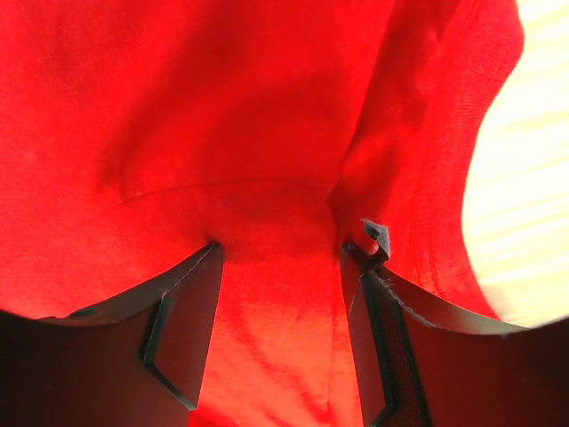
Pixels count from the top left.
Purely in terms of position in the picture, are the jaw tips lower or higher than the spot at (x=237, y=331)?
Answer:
higher
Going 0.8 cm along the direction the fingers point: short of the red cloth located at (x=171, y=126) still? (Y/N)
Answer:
Y
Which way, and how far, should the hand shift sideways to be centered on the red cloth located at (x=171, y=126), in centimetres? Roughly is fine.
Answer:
4 left
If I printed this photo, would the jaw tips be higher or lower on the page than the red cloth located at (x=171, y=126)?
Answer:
lower
